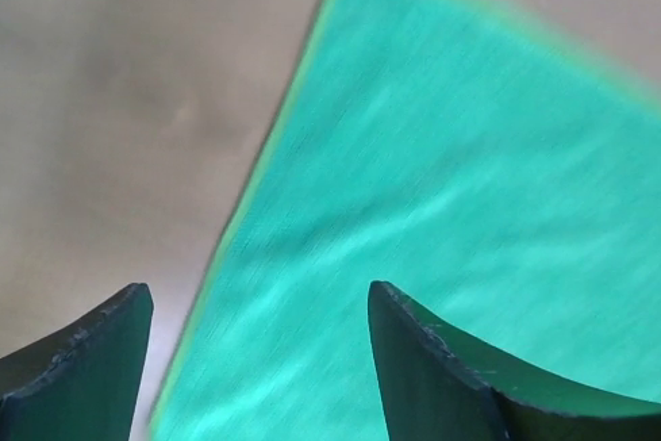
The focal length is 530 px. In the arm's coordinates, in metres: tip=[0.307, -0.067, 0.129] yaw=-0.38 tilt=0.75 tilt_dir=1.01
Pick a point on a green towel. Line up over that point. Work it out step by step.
Green towel: pixel (476, 215)
Where the gripper would land: (217, 228)
Offset right in the image ≈ 0.142 m
Offset up in the image ≈ 0.003 m
Image right, in the arm's axes = (cos(yaw), sin(yaw)) = (cos(-0.38), sin(-0.38)) = (0.929, -0.371)
Image up, in the arm's axes = (-sin(yaw), cos(yaw)) = (0.371, 0.929)
Move = offset right × image right + offset up × image up = 0.142 × (0.929, -0.371) + 0.003 × (0.371, 0.929) = (0.133, -0.050) m
Target = tip + move = (0.307, -0.067) + (0.133, -0.050) = (0.440, -0.117) m
Distance to move = √(0.133² + (-0.050)²) = 0.142 m
Lined up to begin with (within 0.02 m)? 0.142 ≥ 0.02, so no
